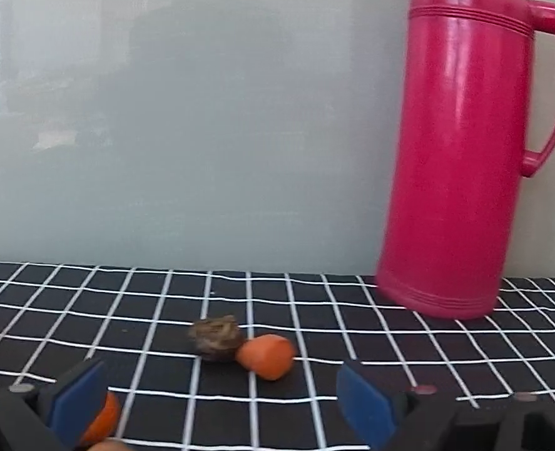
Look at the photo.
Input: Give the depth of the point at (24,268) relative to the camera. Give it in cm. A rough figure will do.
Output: 43
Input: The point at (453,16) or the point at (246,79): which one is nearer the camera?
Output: point at (453,16)
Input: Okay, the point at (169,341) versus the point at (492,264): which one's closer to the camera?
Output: point at (169,341)
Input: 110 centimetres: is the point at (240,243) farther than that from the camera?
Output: no
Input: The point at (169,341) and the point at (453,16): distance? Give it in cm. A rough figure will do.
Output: 37
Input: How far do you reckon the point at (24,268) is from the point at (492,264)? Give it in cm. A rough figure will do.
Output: 47
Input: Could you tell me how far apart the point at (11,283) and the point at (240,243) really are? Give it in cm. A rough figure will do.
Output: 25
